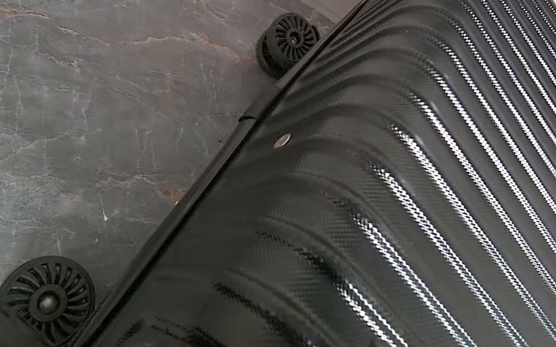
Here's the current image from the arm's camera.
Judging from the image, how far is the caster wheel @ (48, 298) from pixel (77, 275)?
Approx. 2.2 centimetres

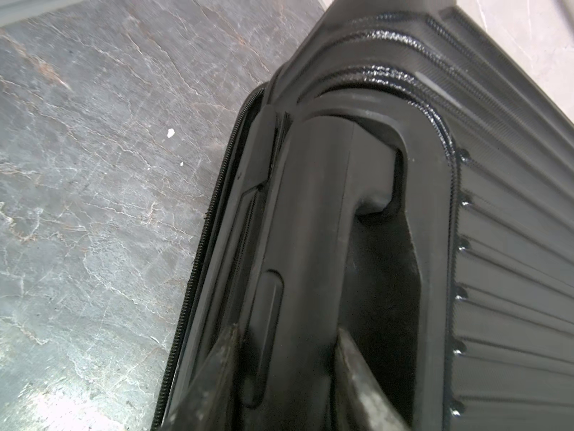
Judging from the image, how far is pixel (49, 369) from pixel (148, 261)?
Approx. 10.2 centimetres

